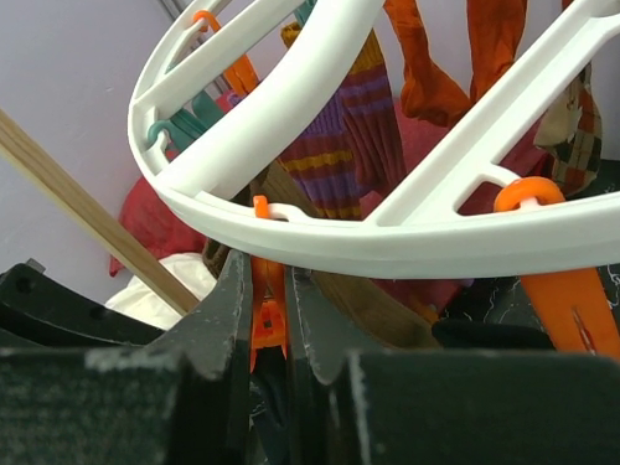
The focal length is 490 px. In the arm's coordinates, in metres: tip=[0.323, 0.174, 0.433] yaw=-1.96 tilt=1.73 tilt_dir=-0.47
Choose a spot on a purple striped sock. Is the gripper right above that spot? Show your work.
Purple striped sock: pixel (354, 138)
Going straight down, the gripper lands at: (272, 267)
Gap right in the image ~ 0.018 m
Gap up in the image ~ 0.196 m
Image right, in the arm's axes = (cos(yaw), sin(yaw)) = (cos(-1.96), sin(-1.96)) = (-0.379, -0.925)
Image up, in the arm's axes = (-sin(yaw), cos(yaw)) = (0.925, -0.379)
Move = gap right * image right + gap up * image up = 0.018 * (-0.379, -0.925) + 0.196 * (0.925, -0.379) = (0.174, -0.091) m
Target = tip + move = (0.323, 0.174) + (0.174, -0.091) = (0.497, 0.083) m
Distance to move = sqrt(0.174**2 + (-0.091)**2) = 0.196 m
Lined up (within 0.02 m)? 0.196 >= 0.02, so no
